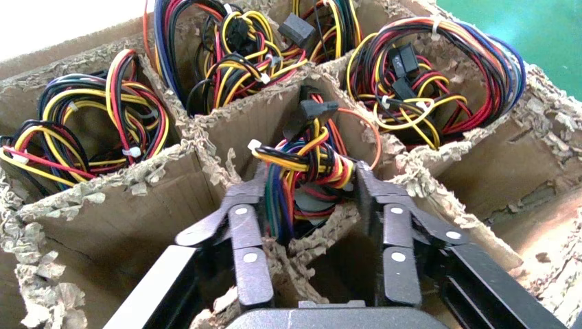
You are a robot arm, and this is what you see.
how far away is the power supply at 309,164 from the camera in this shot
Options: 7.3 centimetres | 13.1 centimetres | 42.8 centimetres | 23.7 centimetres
13.1 centimetres
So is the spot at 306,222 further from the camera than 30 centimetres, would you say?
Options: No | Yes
No
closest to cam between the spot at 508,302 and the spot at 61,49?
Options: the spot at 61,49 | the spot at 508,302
the spot at 508,302
